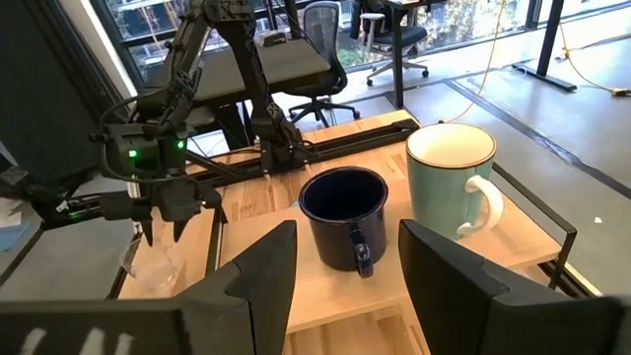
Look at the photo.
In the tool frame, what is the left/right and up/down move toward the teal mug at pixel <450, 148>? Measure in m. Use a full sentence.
The alignment correction needed for the teal mug at pixel <450, 148> in the gripper's own frame is 0.131 m to the right and 0.037 m down.
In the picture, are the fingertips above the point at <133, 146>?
No.
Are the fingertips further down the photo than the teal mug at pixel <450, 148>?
Yes.
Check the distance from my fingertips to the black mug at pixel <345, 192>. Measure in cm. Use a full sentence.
The black mug at pixel <345, 192> sits 30.4 cm from the gripper's fingertips.
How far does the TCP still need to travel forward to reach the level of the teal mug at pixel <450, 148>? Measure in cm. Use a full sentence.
The approach-axis offset between the TCP and the teal mug at pixel <450, 148> is 24.3 cm.
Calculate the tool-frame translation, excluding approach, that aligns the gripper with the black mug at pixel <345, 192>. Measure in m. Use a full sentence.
To center the black mug at pixel <345, 192> on the tool axis, the gripper moves 0.021 m to the right and 0.107 m down.
